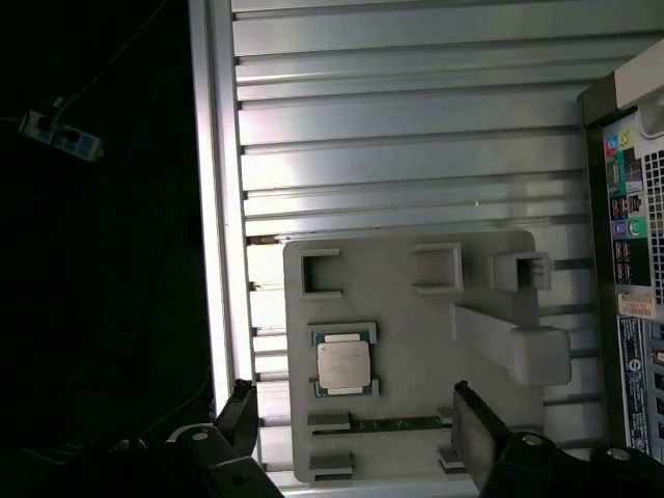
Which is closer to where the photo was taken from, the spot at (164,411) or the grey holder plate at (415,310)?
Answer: The grey holder plate at (415,310)
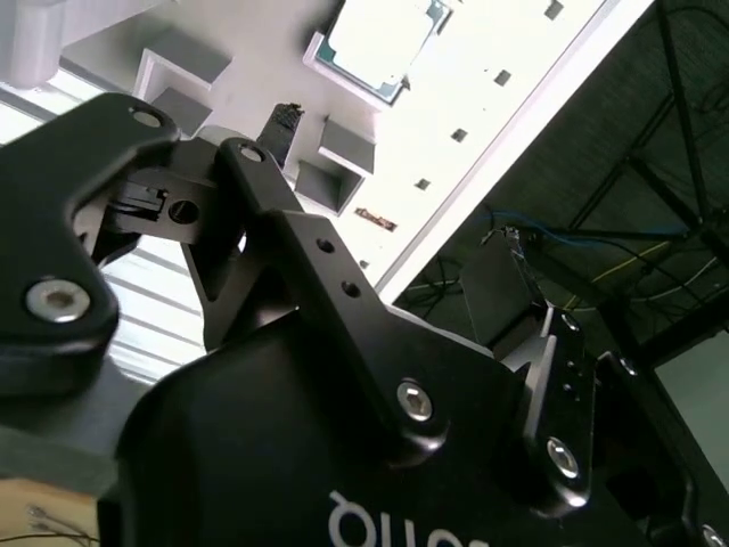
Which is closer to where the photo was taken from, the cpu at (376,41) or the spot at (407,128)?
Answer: The cpu at (376,41)
